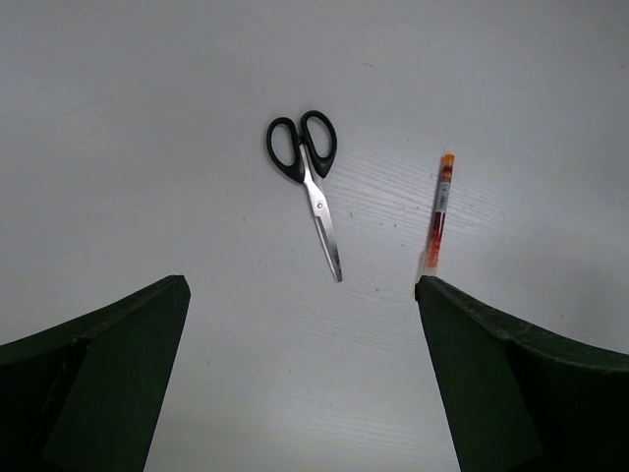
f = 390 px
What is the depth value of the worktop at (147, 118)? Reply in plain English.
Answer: From the viewpoint of this photo, the worktop at (147, 118) is 33.3 centimetres away.
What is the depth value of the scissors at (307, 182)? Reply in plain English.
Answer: From the viewpoint of this photo, the scissors at (307, 182) is 34.8 centimetres away.
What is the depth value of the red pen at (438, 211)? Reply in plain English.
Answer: From the viewpoint of this photo, the red pen at (438, 211) is 36.6 centimetres away.
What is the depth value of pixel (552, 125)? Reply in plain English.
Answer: From the viewpoint of this photo, pixel (552, 125) is 39.4 centimetres away.
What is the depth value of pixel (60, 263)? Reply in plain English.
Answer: From the viewpoint of this photo, pixel (60, 263) is 31.6 centimetres away.
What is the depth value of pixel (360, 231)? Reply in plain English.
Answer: From the viewpoint of this photo, pixel (360, 231) is 35.6 centimetres away.
